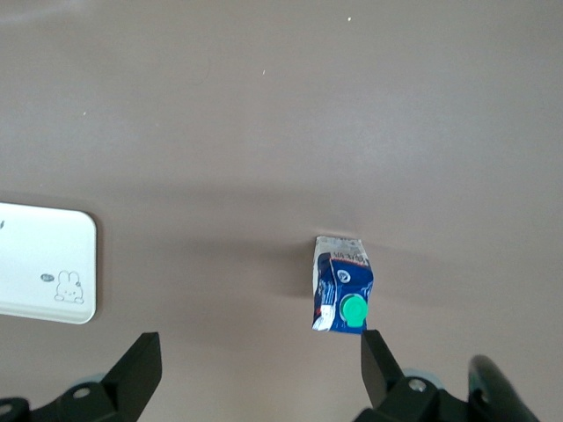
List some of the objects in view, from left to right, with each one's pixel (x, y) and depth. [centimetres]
- white plastic case: [47, 256], 63.9 cm
- blue milk carton: [343, 278], 41.3 cm

